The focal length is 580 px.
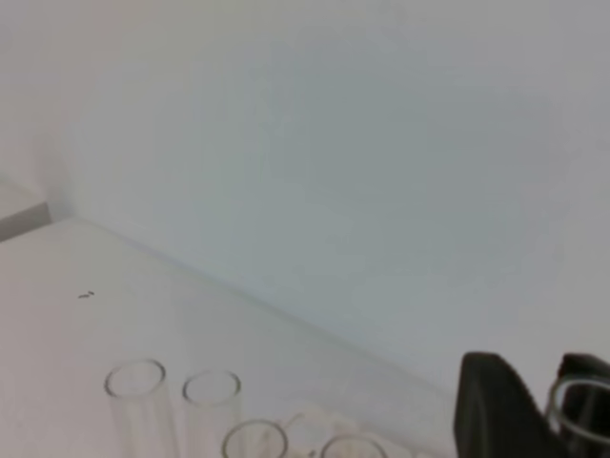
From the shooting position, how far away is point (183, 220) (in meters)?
0.487

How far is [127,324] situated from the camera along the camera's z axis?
0.437 meters

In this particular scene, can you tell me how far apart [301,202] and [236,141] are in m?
0.066

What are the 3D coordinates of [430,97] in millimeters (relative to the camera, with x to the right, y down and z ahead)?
(71, -78, 305)

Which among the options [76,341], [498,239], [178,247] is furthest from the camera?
[178,247]

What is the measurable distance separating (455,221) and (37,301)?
0.327 metres

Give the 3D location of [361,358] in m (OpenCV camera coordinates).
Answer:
(0.047, 0.079, 0.407)

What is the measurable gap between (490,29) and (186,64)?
0.219 metres

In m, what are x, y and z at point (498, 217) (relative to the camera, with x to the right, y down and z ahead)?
(0.108, -0.015, 0.308)

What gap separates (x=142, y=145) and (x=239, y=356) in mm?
196

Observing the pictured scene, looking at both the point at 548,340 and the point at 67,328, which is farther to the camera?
the point at 67,328

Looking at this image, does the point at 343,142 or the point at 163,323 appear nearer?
the point at 343,142

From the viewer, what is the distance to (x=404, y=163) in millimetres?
331

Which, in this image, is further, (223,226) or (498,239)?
(223,226)

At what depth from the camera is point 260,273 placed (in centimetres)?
45.0

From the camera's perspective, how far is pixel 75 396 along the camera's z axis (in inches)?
14.43

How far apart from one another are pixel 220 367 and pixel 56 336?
124 millimetres

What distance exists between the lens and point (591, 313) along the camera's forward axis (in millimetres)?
297

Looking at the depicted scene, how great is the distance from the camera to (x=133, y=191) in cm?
51.5

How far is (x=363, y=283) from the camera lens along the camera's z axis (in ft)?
1.272

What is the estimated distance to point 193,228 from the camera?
48.3 cm

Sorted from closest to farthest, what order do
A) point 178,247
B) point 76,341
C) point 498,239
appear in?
point 498,239, point 76,341, point 178,247

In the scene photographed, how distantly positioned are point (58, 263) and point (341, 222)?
10.87 inches
